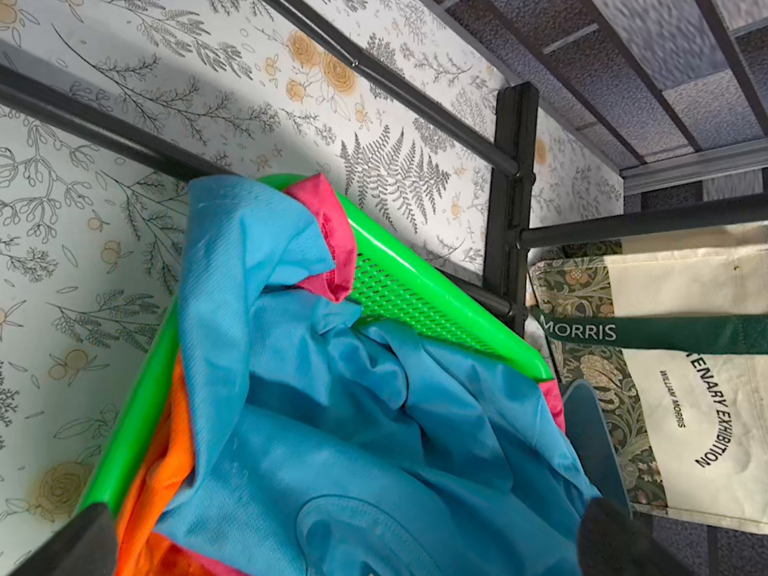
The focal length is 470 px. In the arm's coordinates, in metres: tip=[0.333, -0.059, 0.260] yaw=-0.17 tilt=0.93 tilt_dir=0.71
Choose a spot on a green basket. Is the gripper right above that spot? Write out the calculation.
Green basket: pixel (401, 289)
Where the gripper would land: (126, 433)
Error right in the picture: about 0.191 m
Error up in the picture: about 0.073 m
Picture right, in the arm's axes = (cos(yaw), sin(yaw)) = (cos(-0.17), sin(-0.17)) = (0.986, -0.169)
Picture up, in the arm's axes = (-sin(yaw), cos(yaw)) = (0.169, 0.986)
Move = error right * picture right + error up * picture up = 0.191 * (0.986, -0.169) + 0.073 * (0.169, 0.986) = (0.201, 0.040) m
Target = tip + move = (0.333, -0.059) + (0.201, 0.040) = (0.534, -0.019) m
Distance to move = sqrt(0.201^2 + 0.040^2) = 0.205 m
Lined up (within 0.02 m)? 0.205 >= 0.02, so no
